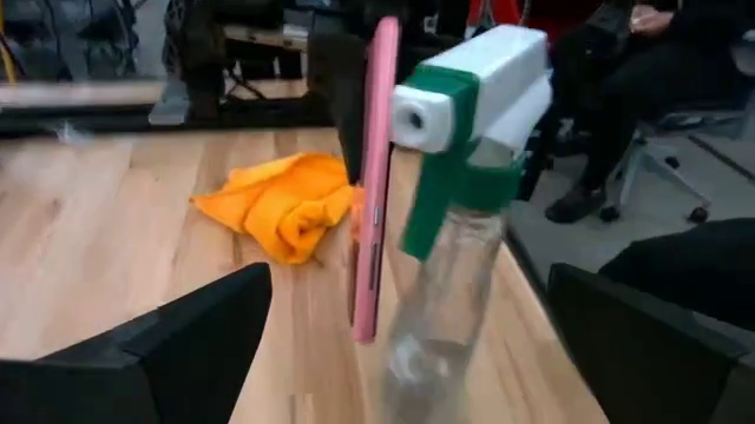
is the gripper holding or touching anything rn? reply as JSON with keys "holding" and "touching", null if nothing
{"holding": null, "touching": null}
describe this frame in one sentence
A wrist-cam view of a wooden table with a clear spray bottle with a green and white top, a thin pink phone-like object seen edge-on and a crumpled orange cloth, between two dark gripper fingers, with someone seated in the background.
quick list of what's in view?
spray bottle, pink phone or phone case, orange cloth, wood tabletop, gripper fingers, office chair, seated person's legs
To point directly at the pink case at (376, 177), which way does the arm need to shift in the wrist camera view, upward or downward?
Up.
